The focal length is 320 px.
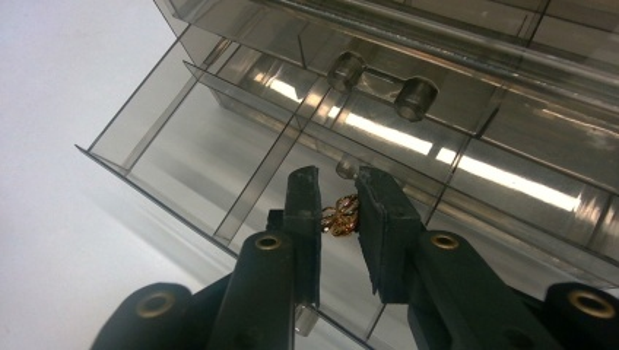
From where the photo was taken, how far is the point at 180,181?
0.200 m

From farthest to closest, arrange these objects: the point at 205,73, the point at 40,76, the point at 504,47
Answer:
1. the point at 40,76
2. the point at 205,73
3. the point at 504,47

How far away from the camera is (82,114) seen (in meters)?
0.233

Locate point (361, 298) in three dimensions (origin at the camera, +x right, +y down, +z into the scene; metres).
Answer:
(0.026, 0.062, 0.160)

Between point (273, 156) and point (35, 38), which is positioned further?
point (35, 38)

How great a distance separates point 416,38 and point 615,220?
0.154 meters

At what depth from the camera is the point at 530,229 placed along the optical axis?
4.76 inches

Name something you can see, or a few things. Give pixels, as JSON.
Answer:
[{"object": "small gold trinket", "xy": [340, 216]}]

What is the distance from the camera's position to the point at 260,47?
135 millimetres

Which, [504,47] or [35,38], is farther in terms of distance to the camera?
[35,38]

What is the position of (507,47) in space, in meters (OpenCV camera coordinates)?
(0.051, -0.033, 0.081)

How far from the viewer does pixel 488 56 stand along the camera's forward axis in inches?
3.21

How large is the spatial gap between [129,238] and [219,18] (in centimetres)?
13.7

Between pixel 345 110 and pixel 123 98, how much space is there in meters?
0.164

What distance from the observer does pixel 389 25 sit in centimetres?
9.0

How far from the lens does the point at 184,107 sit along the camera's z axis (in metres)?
0.223

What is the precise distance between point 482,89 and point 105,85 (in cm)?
25.9

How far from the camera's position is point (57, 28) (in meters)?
0.276
